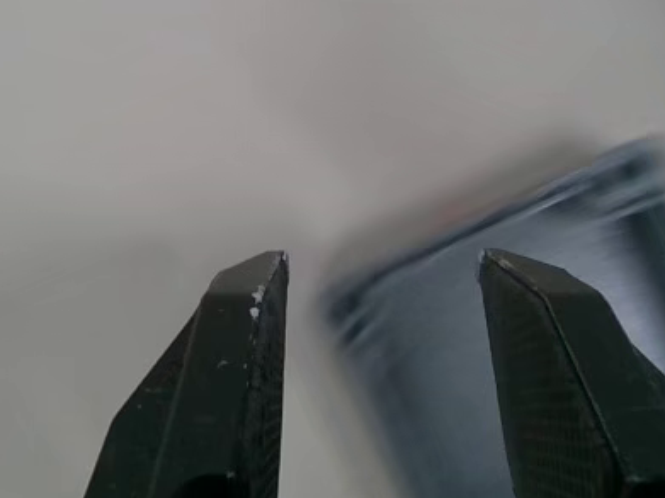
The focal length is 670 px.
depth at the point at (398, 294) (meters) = 0.13
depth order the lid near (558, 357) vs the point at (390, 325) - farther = point at (390, 325)
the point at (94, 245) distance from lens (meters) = 0.12
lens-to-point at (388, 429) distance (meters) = 0.13
